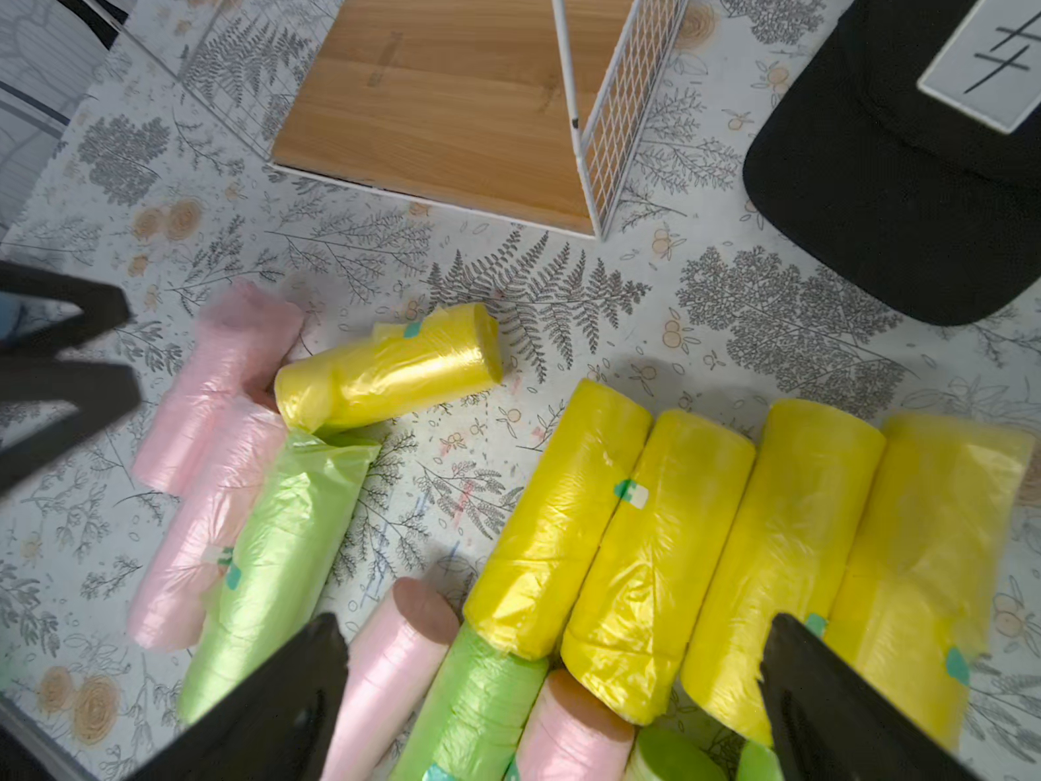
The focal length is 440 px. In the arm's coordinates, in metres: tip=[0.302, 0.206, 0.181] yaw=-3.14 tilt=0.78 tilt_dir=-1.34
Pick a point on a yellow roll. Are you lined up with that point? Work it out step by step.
Yellow roll: pixel (636, 608)
Going straight down, the gripper lands at: (612, 578)
Offset right in the picture ~ 0.011 m
Offset up in the picture ~ -0.012 m
Picture right, in the arm's axes = (cos(yaw), sin(yaw)) = (cos(-3.14), sin(-3.14)) = (-1.000, -0.002)
Picture up, in the arm's axes = (-sin(yaw), cos(yaw)) = (0.002, -1.000)
Move = offset right * picture right + offset up * picture up = 0.011 * (-1.000, -0.002) + (-0.012) * (0.002, -1.000) = (-0.011, 0.012) m
Target = tip + move = (0.302, 0.206) + (-0.011, 0.012) = (0.291, 0.218) m
Distance to move = sqrt((-0.011)**2 + 0.012**2) = 0.016 m
Lined up (within 0.02 m)? 0.016 < 0.02, so yes
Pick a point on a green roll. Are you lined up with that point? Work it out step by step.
Green roll: pixel (266, 595)
Going straight down, the gripper lands at: (612, 578)
Offset right in the picture ~ -0.193 m
Offset up in the picture ~ -0.014 m
Picture right, in the arm's axes = (cos(yaw), sin(yaw)) = (cos(-3.14), sin(-3.14)) = (-1.000, -0.002)
Picture up, in the arm's axes = (-sin(yaw), cos(yaw)) = (0.002, -1.000)
Move = offset right * picture right + offset up * picture up = -0.193 * (-1.000, -0.002) + (-0.014) * (0.002, -1.000) = (0.193, 0.014) m
Target = tip + move = (0.302, 0.206) + (0.193, 0.014) = (0.495, 0.220) m
Distance to move = sqrt(0.193**2 + 0.014**2) = 0.194 m
Lined up (within 0.02 m)? 0.194 >= 0.02, so no
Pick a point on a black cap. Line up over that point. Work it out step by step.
Black cap: pixel (940, 201)
Going straight down, the gripper lands at: (612, 578)
Offset right in the picture ~ 0.175 m
Offset up in the picture ~ 0.176 m
Picture right, in the arm's axes = (cos(yaw), sin(yaw)) = (cos(-3.14), sin(-3.14)) = (-1.000, -0.002)
Picture up, in the arm's axes = (-sin(yaw), cos(yaw)) = (0.002, -1.000)
Move = offset right * picture right + offset up * picture up = 0.175 * (-1.000, -0.002) + 0.176 * (0.002, -1.000) = (-0.175, -0.176) m
Target = tip + move = (0.302, 0.206) + (-0.175, -0.176) = (0.127, 0.030) m
Distance to move = sqrt((-0.175)**2 + (-0.176)**2) = 0.248 m
Lined up before the move (within 0.02 m)? 0.248 >= 0.02, so no
